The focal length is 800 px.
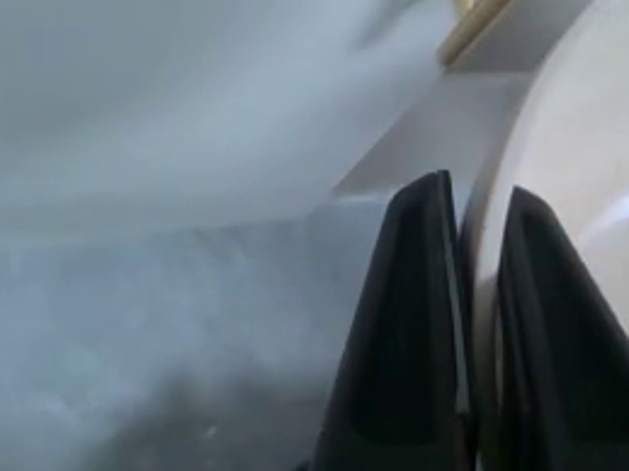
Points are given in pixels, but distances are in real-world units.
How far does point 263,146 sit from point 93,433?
41.1cm

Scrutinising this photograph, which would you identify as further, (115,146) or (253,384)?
(253,384)

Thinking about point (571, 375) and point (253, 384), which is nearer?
point (571, 375)

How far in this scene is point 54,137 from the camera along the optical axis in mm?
409

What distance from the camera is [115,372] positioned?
793mm

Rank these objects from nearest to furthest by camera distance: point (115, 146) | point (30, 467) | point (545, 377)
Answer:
point (545, 377) < point (115, 146) < point (30, 467)

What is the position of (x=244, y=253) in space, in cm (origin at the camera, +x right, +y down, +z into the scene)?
(-7.0, 1.9, 84.1)

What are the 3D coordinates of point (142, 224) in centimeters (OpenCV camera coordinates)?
(-13.9, -0.9, 67.6)

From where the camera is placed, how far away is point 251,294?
32.92 inches

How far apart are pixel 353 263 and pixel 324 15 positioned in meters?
0.576

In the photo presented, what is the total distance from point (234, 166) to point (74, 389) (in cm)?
35.8

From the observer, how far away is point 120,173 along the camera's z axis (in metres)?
0.503

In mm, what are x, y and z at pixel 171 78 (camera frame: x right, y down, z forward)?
(-60, -68, 352)

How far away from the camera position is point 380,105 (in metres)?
0.461

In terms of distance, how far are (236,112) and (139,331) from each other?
1.429 feet

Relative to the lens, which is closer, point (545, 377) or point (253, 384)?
point (545, 377)

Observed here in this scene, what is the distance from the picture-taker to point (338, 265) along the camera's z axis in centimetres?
86.3

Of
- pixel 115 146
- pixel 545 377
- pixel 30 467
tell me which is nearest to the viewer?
pixel 545 377

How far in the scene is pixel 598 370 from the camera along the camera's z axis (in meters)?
0.081

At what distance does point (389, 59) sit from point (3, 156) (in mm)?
206

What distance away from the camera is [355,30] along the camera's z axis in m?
0.335

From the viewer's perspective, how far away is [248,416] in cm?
81.5

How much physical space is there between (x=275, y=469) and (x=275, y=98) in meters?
0.509
